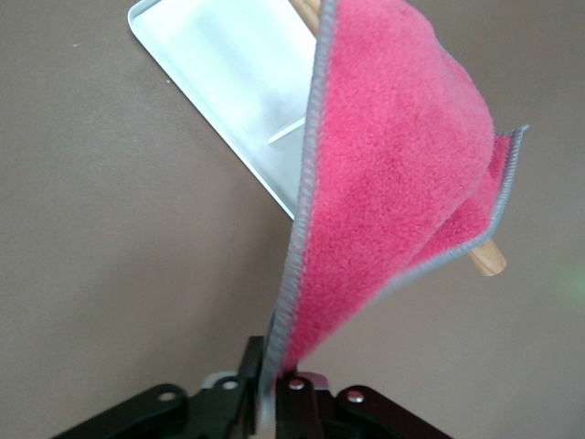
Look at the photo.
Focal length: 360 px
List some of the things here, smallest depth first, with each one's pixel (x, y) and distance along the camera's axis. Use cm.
- wooden stick: [488, 260]; 17.8 cm
- white tray: [246, 66]; 25.2 cm

